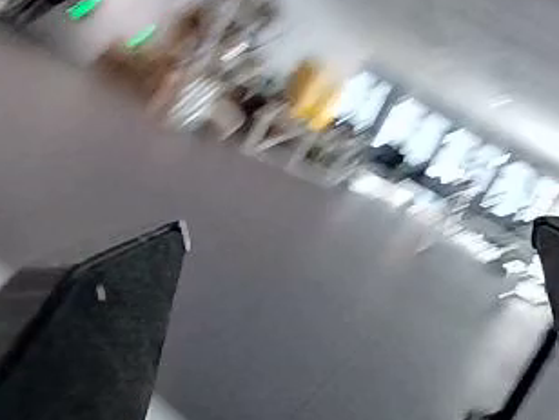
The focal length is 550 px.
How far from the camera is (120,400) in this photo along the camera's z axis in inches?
3.20

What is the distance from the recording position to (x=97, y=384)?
0.075 meters

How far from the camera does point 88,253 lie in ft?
0.250

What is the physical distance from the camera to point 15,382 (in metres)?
0.060

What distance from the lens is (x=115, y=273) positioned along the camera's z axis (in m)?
0.079

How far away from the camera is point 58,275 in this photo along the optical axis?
2.81 inches

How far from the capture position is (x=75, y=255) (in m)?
0.075
